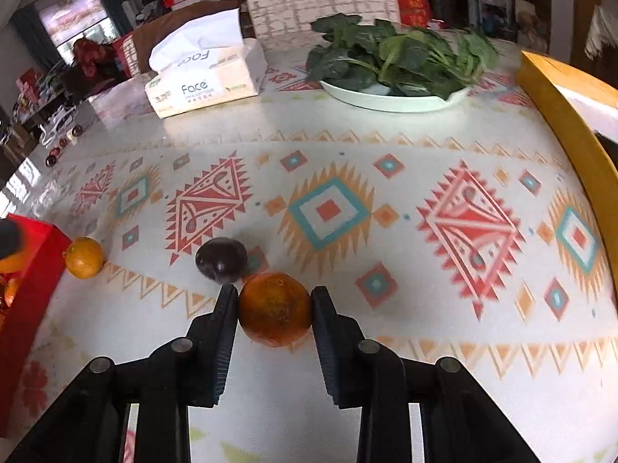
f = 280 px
Q1. In the actual world, the orange at pixel x=274, y=304 is how far from the dark round fruit at pixel x=221, y=259? (in centimetres) Leave out the unit.
A1. 4.5

Q2. What is the depth value of the tissue box at pixel x=226, y=74? (in centimetres) Leave out the unit.
A2. 26.9

Q3. What does the dark round fruit at pixel x=221, y=259 measure across? (in centimetres) Leave out the unit.
A3. 2.8

